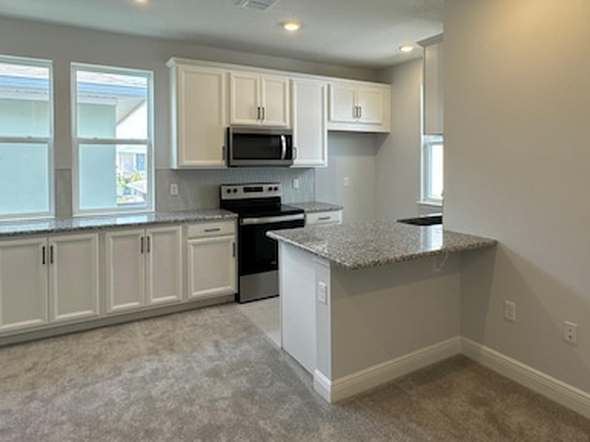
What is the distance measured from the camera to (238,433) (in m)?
2.26

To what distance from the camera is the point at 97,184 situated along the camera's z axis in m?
3.97

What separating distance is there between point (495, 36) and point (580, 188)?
109 centimetres

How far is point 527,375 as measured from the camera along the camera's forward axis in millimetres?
2550

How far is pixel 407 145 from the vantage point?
481cm

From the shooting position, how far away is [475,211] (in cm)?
273

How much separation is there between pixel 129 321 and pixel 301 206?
2087 mm

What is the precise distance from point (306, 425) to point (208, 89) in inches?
121

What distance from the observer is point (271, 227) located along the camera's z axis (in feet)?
13.8

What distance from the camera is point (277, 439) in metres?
2.20

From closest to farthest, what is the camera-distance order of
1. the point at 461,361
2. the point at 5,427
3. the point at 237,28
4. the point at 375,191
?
the point at 5,427, the point at 461,361, the point at 237,28, the point at 375,191

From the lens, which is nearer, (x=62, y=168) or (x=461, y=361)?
(x=461, y=361)

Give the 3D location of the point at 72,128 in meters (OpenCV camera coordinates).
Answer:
(-2.06, -0.90, 3.75)

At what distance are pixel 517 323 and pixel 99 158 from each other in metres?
3.80

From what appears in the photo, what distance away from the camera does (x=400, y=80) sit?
4782mm

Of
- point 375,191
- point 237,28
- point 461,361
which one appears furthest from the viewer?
point 375,191

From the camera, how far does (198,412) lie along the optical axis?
2.45 meters

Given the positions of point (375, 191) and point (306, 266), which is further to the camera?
point (375, 191)

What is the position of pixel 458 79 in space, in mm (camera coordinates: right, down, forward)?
(1184, -1032, 2690)

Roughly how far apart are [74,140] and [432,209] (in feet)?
12.5

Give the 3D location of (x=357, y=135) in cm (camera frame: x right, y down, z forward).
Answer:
(86, -118, 523)

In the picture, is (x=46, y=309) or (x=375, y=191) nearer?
(x=46, y=309)

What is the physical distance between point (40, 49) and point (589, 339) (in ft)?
15.2
